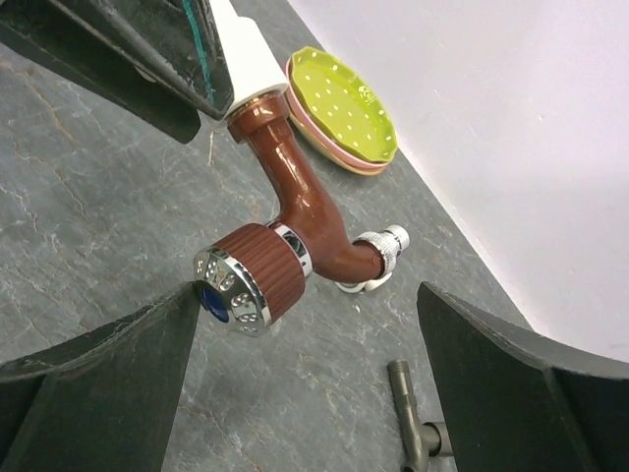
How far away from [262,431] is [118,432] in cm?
20.9

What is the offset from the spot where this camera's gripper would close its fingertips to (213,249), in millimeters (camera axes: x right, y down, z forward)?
(-32, -16, -15)

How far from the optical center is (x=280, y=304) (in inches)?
5.33

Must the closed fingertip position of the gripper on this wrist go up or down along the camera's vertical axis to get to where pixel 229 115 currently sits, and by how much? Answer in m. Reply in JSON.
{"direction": "up", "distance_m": 0.068}

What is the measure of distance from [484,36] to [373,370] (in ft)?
1.74

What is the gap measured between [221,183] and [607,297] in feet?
2.03

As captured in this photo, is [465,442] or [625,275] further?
[625,275]

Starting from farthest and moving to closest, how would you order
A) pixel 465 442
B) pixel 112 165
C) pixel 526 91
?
pixel 526 91 → pixel 112 165 → pixel 465 442

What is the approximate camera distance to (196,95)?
0.13 m

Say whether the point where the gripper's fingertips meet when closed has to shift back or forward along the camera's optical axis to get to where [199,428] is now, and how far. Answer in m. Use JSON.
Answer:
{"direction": "forward", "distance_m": 0.100}

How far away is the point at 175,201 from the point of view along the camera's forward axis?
330mm

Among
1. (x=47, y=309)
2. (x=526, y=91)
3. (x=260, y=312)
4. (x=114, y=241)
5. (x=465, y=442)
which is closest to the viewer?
(x=465, y=442)

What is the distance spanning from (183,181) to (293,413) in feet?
0.72

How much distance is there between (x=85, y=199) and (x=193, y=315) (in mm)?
193

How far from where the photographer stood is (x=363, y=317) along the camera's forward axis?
1.315 feet

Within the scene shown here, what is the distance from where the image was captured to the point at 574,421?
61 mm

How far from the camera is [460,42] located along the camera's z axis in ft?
2.00

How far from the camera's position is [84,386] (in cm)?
7.5

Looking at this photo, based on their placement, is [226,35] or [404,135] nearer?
[226,35]

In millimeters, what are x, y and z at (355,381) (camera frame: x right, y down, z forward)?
(39, 132, 350)

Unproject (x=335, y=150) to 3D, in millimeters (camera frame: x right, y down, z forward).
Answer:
(28, -105, 472)

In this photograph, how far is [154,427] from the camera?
0.11m

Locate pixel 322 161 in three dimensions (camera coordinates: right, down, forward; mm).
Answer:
(13, -99, 505)

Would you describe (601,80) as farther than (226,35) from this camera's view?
Yes

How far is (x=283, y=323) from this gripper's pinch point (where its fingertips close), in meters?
0.19

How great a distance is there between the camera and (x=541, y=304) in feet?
2.16

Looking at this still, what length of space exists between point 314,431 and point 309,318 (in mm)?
95
